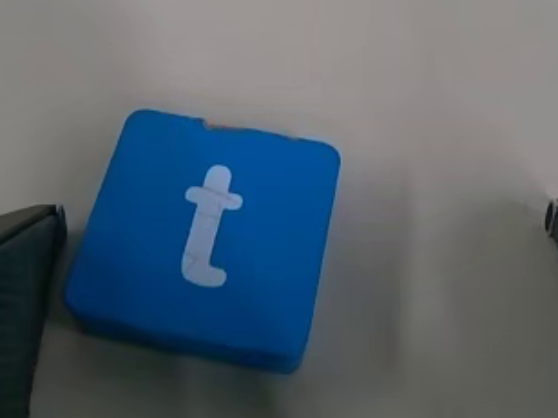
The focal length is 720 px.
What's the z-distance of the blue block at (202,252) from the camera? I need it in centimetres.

9.3 cm.

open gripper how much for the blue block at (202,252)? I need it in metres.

0.031 m.

